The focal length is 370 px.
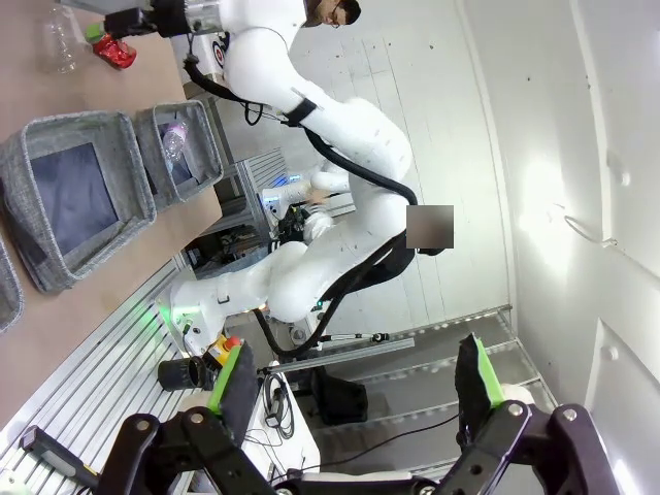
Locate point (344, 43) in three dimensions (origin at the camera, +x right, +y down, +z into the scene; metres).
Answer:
(0.106, -1.957, 3.123)

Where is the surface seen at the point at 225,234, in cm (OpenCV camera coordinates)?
(-81.9, -13.9, 274.5)

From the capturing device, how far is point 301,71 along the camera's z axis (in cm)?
323.9

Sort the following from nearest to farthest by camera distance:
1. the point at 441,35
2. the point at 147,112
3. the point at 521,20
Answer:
1. the point at 147,112
2. the point at 521,20
3. the point at 441,35

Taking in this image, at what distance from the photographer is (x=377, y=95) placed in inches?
129.49

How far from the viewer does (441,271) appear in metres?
3.857

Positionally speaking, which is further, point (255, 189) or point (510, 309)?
point (510, 309)

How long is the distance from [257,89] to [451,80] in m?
3.284

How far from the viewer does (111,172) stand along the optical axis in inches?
23.75

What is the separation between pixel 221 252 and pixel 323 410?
5.114 feet

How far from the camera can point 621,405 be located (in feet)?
5.795

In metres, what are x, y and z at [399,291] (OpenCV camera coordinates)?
(0.708, 0.411, 3.952)

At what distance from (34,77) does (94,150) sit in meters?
0.186

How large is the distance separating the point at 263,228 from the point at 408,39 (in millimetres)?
2399

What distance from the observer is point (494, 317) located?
392.8cm

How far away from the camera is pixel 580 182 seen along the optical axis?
6.430 ft

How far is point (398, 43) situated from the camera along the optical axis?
309.7 centimetres

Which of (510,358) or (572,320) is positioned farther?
(510,358)

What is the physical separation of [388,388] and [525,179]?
2.290 meters

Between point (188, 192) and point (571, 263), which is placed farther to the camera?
point (571, 263)

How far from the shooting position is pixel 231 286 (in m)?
0.936

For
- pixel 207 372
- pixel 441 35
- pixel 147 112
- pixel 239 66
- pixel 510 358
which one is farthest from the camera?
pixel 510 358

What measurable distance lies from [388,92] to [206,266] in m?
2.291
